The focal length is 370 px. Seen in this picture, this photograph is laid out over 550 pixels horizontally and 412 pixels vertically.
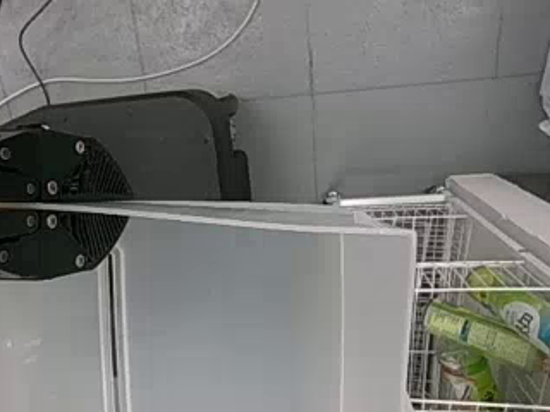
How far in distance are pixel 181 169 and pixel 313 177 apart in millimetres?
419

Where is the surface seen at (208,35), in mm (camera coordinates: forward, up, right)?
(867, 406, -158)

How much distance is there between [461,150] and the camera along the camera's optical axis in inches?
36.43

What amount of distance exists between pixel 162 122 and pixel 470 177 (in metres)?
0.717

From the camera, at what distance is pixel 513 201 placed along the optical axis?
758mm

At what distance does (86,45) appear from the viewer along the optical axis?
887 millimetres

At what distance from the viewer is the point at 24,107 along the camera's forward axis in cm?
94.4

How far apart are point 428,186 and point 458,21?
1.224ft

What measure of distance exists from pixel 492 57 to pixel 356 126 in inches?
12.49

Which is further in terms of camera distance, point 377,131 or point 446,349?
point 377,131

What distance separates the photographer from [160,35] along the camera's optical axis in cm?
87.2

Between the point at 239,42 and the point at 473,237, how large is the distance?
656 millimetres

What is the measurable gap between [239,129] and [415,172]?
1.465ft

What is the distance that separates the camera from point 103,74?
0.909 m

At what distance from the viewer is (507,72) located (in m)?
0.865

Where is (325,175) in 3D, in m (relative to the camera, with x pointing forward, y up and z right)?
(0.965, 0.077, 0.126)

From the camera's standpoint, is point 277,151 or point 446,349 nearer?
point 446,349

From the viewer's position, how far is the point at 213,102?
0.664 metres

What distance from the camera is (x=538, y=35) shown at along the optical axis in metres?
0.838

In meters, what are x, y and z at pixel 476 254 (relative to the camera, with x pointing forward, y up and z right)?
(0.730, -0.092, 0.375)

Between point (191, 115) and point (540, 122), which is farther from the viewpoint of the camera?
point (540, 122)
